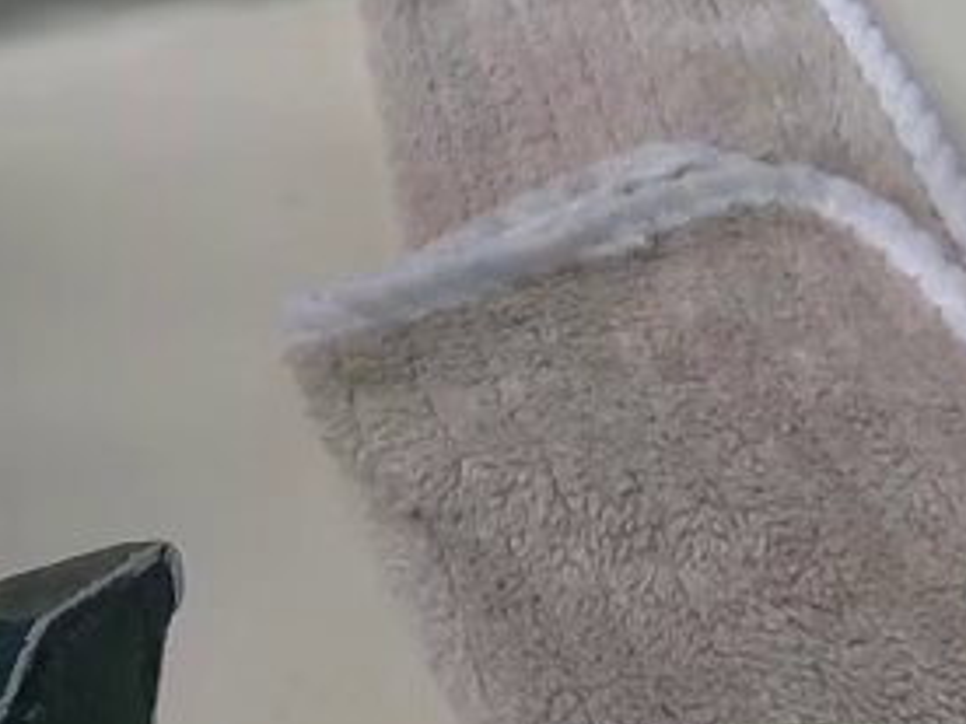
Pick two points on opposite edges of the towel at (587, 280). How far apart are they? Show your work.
Actual size: about 14.0 cm
Edge pixels: (309, 402), (935, 129)
Size in the image = sqrt((935 - 309)^2 + (402 - 129)^2) = 683 px
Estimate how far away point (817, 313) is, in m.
0.262
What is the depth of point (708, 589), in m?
0.228
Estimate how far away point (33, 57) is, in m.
0.320
